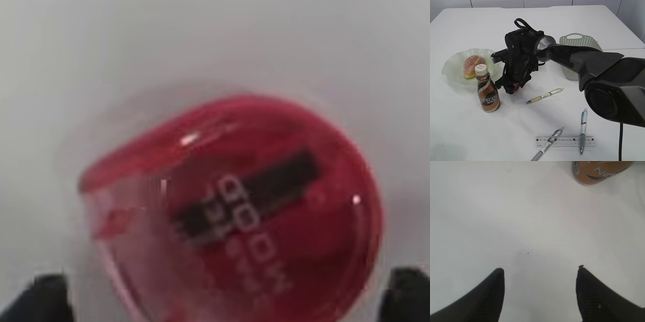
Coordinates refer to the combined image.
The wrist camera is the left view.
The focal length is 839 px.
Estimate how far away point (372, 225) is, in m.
0.12
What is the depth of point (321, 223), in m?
0.12
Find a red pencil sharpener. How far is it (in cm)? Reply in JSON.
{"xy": [235, 230], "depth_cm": 11.7}
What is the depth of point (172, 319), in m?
0.12
